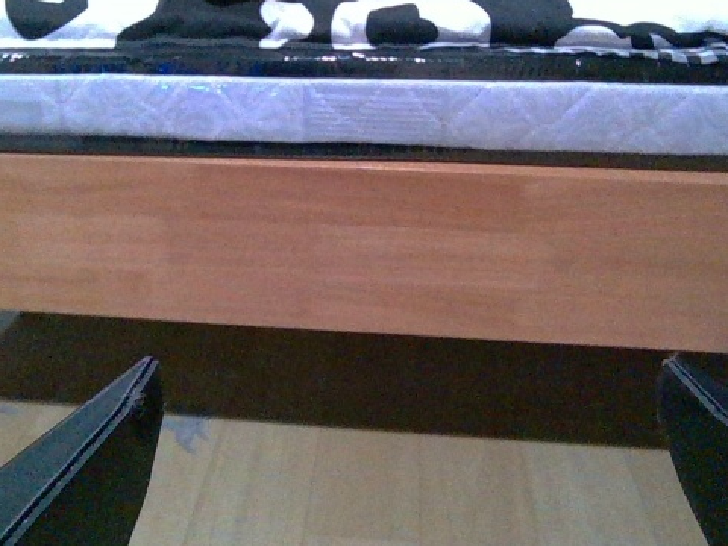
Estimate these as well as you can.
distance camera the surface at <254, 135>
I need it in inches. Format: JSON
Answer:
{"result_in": 18.4}
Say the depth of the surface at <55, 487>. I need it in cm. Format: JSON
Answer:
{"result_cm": 7.2}
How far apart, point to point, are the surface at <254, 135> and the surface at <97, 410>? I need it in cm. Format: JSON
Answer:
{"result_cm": 40.6}
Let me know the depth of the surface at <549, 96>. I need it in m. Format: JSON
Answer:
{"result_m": 0.436}
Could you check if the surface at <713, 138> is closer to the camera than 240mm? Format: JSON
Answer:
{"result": false}
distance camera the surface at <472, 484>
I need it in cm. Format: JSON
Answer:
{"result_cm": 71.6}
